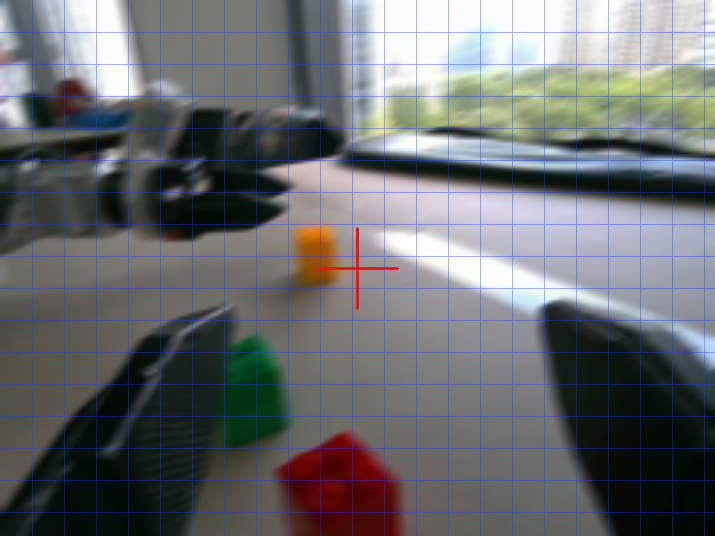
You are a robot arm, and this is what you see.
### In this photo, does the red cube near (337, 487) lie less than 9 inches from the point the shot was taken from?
yes

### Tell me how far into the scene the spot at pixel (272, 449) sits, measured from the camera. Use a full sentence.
From the viewpoint of this photo, the spot at pixel (272, 449) is 8.3 inches away.

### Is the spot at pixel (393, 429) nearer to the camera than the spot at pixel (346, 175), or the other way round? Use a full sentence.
In the comparison between the spot at pixel (346, 175) and the spot at pixel (393, 429), the closer to the camera is the spot at pixel (393, 429).

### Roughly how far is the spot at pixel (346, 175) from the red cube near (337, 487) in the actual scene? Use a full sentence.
The estimated distance from the red cube near (337, 487) to the spot at pixel (346, 175) is 24.7 inches.

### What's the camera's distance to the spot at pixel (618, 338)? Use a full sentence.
Measured from the camera, the spot at pixel (618, 338) is 2.9 inches away.

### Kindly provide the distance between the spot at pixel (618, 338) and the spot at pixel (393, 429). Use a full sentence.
The spot at pixel (393, 429) lies at a distance from the spot at pixel (618, 338) of about 6.2 inches.

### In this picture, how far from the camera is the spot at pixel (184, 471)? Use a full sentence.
From where the picture was taken, the spot at pixel (184, 471) is about 2.9 inches away.

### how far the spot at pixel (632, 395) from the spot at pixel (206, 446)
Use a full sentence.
A straight line from the spot at pixel (632, 395) to the spot at pixel (206, 446) would be 2.9 inches long.

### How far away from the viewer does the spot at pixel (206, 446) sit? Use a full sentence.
The spot at pixel (206, 446) lies at roughly 3.3 inches from the camera.

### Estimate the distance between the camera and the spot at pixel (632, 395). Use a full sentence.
In camera coordinates, the spot at pixel (632, 395) has a depth of 2.6 inches.

